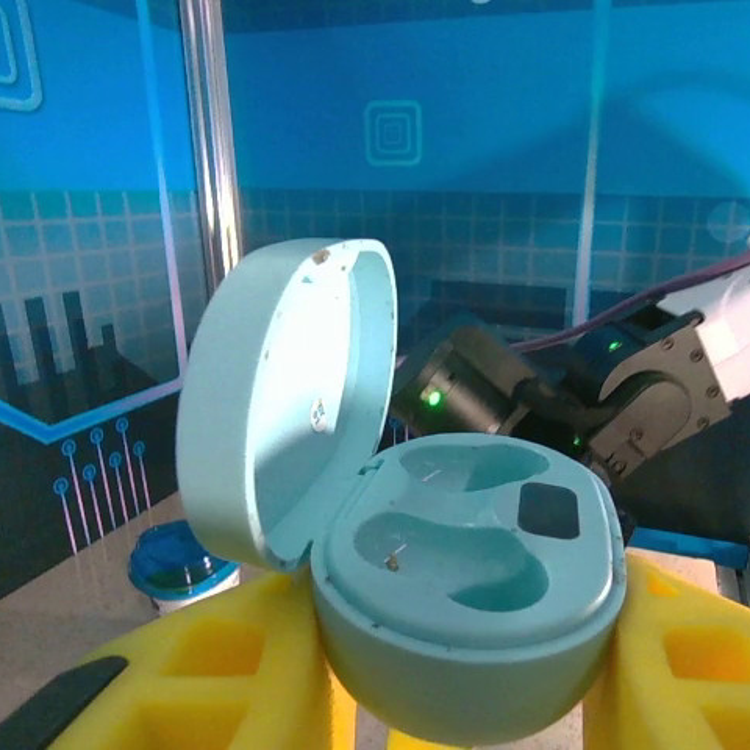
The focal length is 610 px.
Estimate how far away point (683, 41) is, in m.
0.62
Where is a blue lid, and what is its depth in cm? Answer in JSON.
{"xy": [283, 402], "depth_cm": 8.3}
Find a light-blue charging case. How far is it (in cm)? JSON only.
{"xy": [464, 553], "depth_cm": 7.9}
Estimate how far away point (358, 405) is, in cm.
10.6
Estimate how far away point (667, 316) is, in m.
0.33
